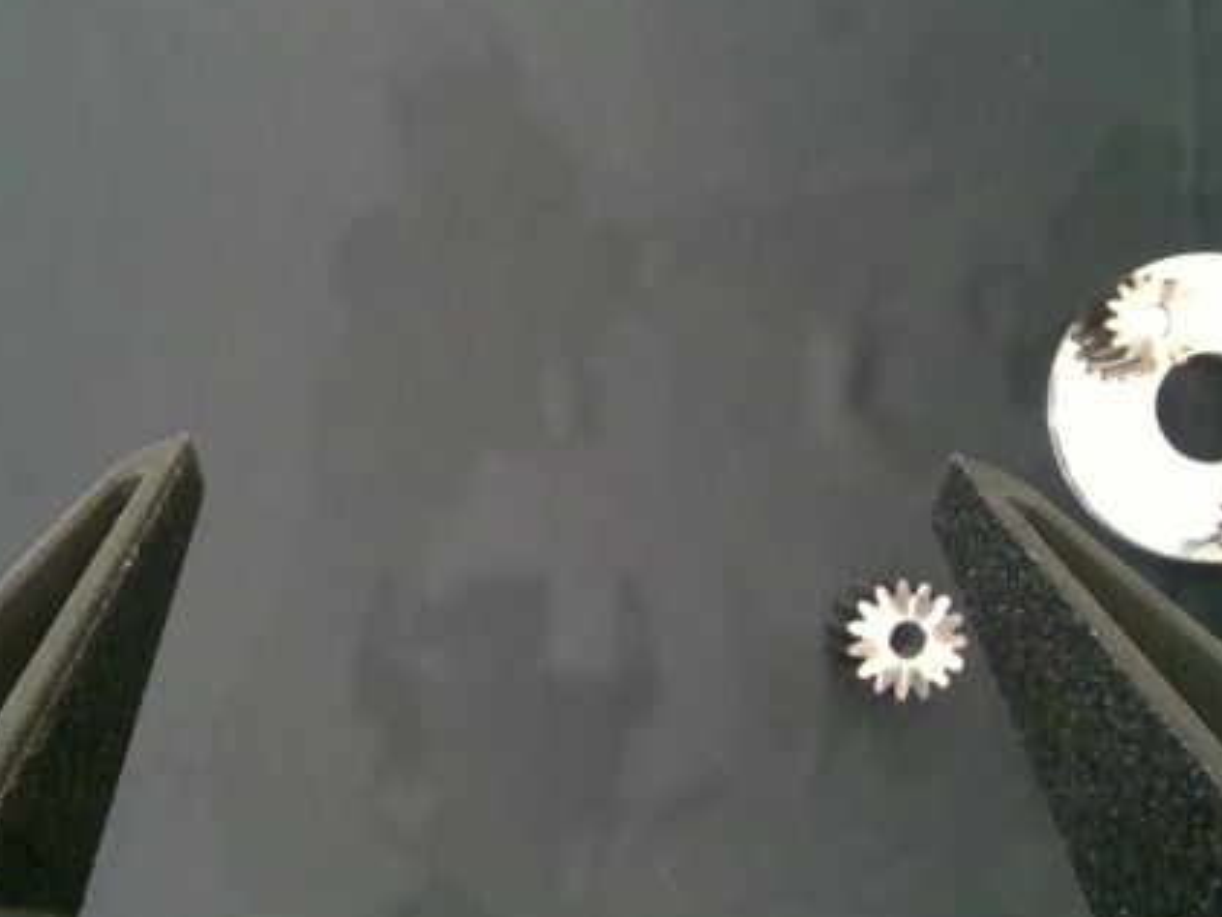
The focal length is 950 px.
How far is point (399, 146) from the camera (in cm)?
44.2
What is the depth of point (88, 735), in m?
0.089
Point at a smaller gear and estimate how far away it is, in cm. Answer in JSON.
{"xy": [901, 628], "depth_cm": 41.9}
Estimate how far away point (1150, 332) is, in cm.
40.6
